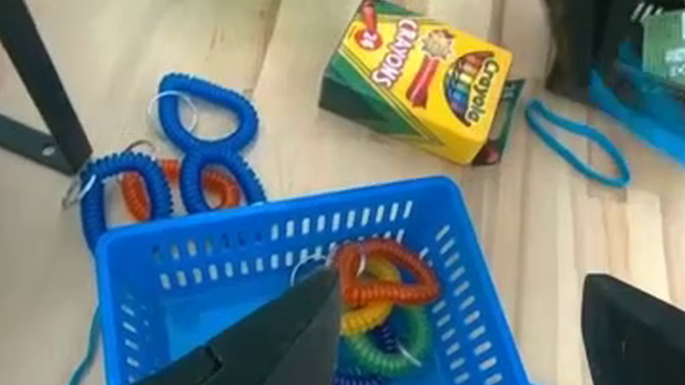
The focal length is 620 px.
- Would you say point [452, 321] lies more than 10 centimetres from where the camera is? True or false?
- true
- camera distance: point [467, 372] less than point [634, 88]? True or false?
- true
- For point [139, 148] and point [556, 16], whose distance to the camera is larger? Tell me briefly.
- Looks like point [139, 148].
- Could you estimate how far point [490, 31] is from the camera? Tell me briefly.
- The camera is 41 centimetres from point [490, 31].
